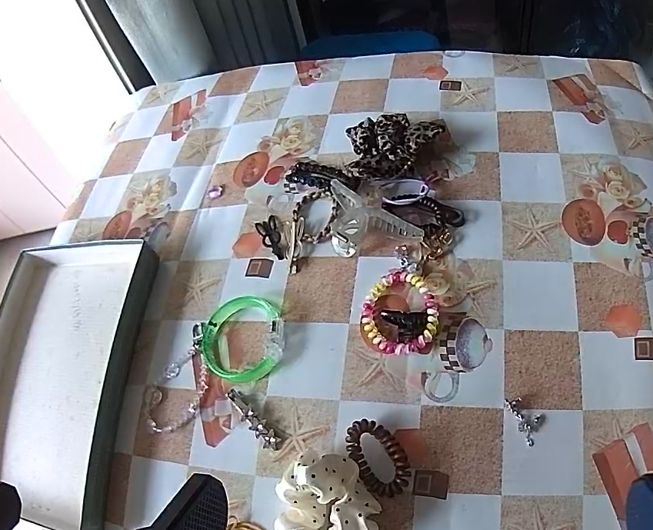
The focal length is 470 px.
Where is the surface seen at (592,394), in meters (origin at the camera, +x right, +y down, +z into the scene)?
(0.202, 0.096, 0.311)

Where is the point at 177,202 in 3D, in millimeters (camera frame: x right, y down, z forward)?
(-175, -76, 531)

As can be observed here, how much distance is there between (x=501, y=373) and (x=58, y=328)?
0.464m

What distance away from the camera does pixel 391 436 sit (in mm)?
332

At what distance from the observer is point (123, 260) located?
496 millimetres

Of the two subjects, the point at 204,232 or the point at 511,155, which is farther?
the point at 204,232

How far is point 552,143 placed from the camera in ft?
1.467

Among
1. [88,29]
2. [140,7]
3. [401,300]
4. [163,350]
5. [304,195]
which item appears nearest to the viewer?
[401,300]

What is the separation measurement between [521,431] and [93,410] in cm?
39.4

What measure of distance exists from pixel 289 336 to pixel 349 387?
72 mm

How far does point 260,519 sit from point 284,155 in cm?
37.3

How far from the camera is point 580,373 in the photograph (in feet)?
1.058

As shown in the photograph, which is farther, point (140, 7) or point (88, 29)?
point (88, 29)

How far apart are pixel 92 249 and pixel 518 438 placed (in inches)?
18.55

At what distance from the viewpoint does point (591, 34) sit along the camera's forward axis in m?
0.824

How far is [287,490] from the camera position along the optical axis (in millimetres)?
308

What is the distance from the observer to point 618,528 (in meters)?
0.253

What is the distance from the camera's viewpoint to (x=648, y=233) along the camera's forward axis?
361 mm

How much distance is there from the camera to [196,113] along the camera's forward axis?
2.025 feet

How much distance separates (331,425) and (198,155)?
0.375 metres

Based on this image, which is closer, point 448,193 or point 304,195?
point 448,193

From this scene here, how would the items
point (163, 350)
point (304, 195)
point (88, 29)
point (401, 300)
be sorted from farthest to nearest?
1. point (88, 29)
2. point (304, 195)
3. point (163, 350)
4. point (401, 300)

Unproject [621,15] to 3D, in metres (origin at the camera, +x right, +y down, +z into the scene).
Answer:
(0.573, -0.566, 0.759)
